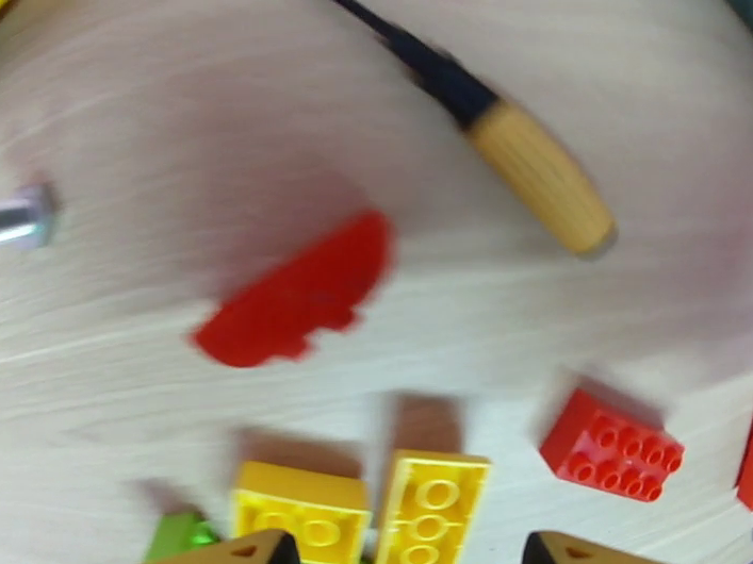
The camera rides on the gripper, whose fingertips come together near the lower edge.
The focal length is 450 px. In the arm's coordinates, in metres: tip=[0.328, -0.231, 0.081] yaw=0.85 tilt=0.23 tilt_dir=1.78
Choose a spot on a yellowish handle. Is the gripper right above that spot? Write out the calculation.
Yellowish handle: pixel (517, 147)
Going straight down, the gripper lands at: (383, 408)
Gap right in the picture ≈ 0.037 m
Gap up in the picture ≈ 0.090 m
Picture right, in the arm's axes = (cos(yaw), sin(yaw)) = (cos(0.85), sin(0.85)) = (0.660, 0.751)
Picture up, in the arm's axes = (-sin(yaw), cos(yaw)) = (-0.751, 0.660)
Move = gap right · picture right + gap up · picture up = 0.037 · (0.660, 0.751) + 0.090 · (-0.751, 0.660) = (-0.043, 0.087) m
New position = tip + move = (0.328, -0.231) + (-0.043, 0.087) = (0.285, -0.144) m
Length of the move = √((-0.043)² + 0.087²) = 0.097 m
Lined up (within 0.02 m)? 0.097 ≥ 0.02, so no
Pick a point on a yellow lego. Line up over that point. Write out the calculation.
Yellow lego: pixel (435, 488)
Going straight down, the gripper lands at: (383, 408)
Gap right in the picture ≈ 0.016 m
Gap up in the picture ≈ -0.024 m
Picture right, in the arm's axes = (cos(yaw), sin(yaw)) = (cos(0.85), sin(0.85)) = (0.660, 0.751)
Picture up, in the arm's axes = (-sin(yaw), cos(yaw)) = (-0.751, 0.660)
Move = gap right · picture right + gap up · picture up = 0.016 · (0.660, 0.751) + (-0.024) · (-0.751, 0.660) = (0.029, -0.004) m
New position = tip + move = (0.328, -0.231) + (0.029, -0.004) = (0.357, -0.235) m
Length of the move = √(0.029² + (-0.004)²) = 0.029 m
Lined up before the move (within 0.02 m)? 0.029 ≥ 0.02, so no
